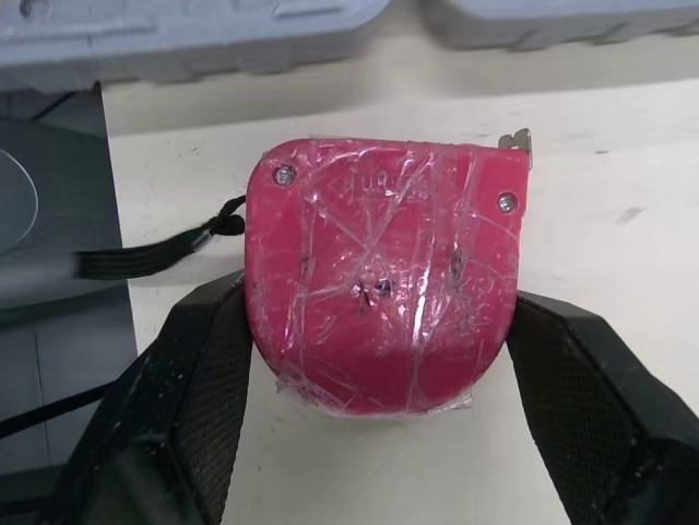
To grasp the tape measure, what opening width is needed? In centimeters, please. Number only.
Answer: 5.5
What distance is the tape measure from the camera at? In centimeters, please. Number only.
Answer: 8.5
